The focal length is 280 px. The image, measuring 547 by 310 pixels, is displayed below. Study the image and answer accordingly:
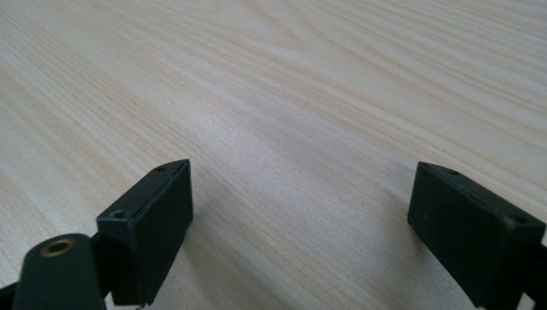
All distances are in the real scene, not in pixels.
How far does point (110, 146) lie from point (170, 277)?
61 millimetres

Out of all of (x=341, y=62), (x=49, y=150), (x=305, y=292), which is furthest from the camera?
(x=341, y=62)

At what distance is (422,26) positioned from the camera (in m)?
0.155

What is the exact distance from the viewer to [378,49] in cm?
14.6

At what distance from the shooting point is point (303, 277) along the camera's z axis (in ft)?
0.306

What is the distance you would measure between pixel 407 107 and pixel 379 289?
0.261 feet

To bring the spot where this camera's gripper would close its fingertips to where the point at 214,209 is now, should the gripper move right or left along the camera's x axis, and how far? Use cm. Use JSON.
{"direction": "left", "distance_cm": 3.1}

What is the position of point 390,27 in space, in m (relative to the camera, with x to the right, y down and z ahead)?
(0.065, -0.070, 0.155)

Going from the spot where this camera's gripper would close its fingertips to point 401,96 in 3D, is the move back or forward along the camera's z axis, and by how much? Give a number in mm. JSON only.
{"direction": "forward", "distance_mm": 19}

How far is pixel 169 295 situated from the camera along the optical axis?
91mm

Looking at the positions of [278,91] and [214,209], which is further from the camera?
[278,91]

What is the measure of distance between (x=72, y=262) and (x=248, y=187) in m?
0.066

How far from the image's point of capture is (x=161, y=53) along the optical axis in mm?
145

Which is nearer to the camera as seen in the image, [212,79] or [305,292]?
[305,292]

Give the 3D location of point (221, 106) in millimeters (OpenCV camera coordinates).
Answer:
(-24, -22, 128)

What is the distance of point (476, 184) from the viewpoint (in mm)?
73

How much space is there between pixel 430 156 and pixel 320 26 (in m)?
0.091

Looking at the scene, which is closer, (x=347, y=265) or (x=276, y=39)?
(x=347, y=265)

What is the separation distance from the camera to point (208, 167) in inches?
4.46

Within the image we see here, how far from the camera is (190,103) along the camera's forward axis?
12.9cm

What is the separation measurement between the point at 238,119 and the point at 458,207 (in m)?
0.088

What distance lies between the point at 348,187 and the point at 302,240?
28 millimetres

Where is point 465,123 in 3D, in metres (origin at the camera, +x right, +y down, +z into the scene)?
(0.085, -0.014, 0.124)

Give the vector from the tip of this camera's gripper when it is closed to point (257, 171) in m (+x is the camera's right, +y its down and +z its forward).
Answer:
(-0.015, 0.000, 0.000)

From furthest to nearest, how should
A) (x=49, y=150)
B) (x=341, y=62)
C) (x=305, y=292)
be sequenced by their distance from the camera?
1. (x=341, y=62)
2. (x=49, y=150)
3. (x=305, y=292)

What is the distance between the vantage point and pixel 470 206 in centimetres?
6.6

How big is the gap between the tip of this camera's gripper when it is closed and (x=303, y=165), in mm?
4
